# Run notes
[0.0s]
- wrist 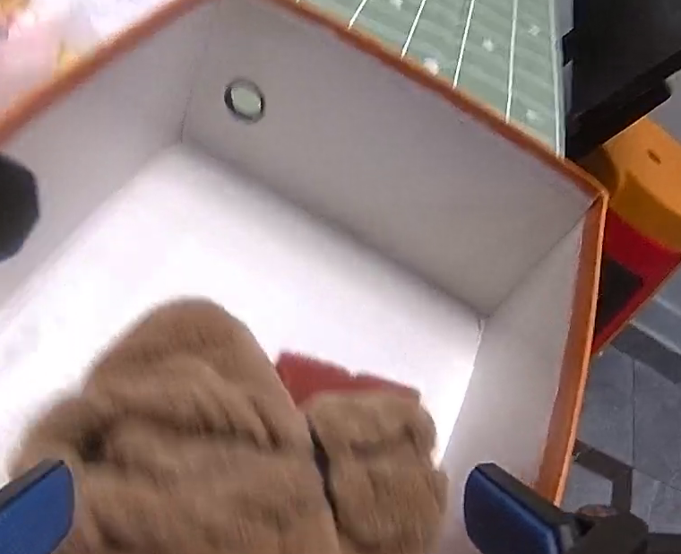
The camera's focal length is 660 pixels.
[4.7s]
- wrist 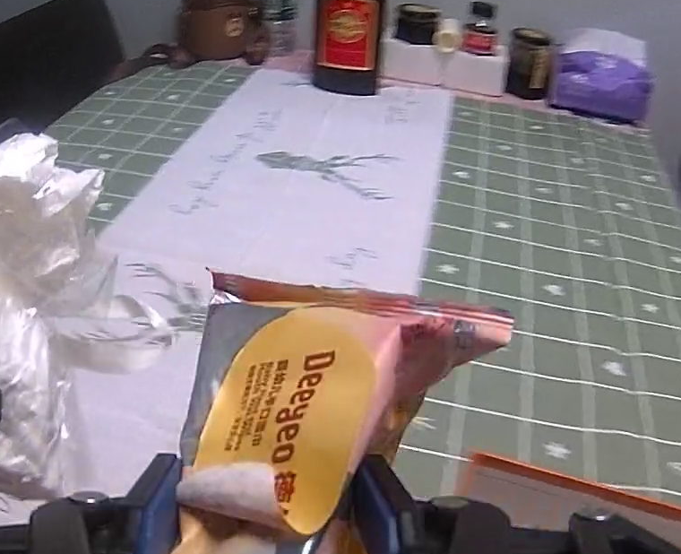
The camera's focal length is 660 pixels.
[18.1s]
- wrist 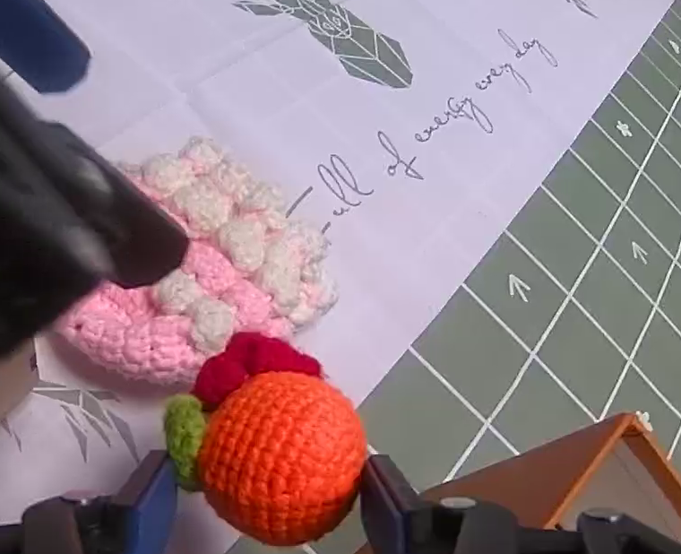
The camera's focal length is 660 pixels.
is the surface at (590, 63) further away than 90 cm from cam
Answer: No
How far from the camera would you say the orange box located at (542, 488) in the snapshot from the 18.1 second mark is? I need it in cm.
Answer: 16.1
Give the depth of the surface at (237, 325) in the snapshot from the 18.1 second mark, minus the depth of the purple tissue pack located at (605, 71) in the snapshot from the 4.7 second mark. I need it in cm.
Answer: -69.4
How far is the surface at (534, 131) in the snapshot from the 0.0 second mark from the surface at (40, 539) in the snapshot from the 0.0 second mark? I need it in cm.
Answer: 51.9
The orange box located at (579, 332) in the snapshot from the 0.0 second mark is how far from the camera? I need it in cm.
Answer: 25.4
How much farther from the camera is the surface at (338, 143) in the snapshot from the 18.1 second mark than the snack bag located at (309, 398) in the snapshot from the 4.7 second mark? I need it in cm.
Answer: 19.5
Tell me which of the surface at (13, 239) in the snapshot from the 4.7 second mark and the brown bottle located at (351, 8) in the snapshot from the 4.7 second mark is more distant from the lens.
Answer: brown bottle located at (351, 8) in the snapshot from the 4.7 second mark
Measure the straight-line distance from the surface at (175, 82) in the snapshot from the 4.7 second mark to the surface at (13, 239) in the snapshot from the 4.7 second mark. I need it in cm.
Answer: 82.0
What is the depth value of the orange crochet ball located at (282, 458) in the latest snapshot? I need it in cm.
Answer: 13.1
